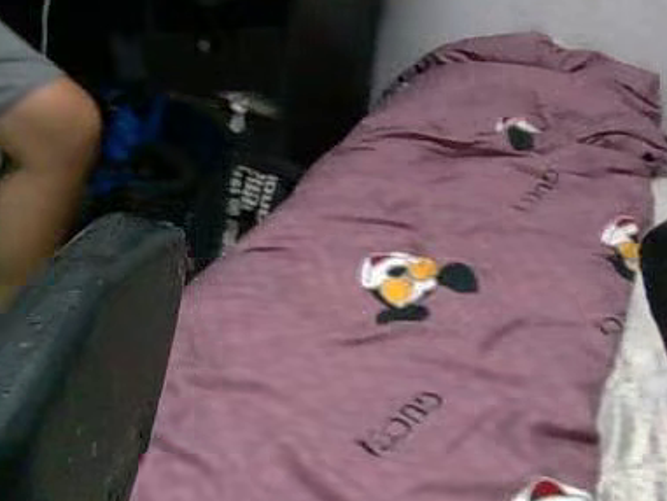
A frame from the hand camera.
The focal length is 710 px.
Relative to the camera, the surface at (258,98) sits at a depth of 46.7 in.
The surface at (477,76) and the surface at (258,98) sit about 14.6 in from each other.
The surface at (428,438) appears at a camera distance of 23.3 in.
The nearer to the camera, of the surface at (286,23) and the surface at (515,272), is the surface at (515,272).
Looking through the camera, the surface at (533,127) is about 43.3 in away.
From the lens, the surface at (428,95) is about 45.2 in away.
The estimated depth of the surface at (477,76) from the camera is 46.8 in.
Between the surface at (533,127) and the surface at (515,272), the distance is 14.8 in.
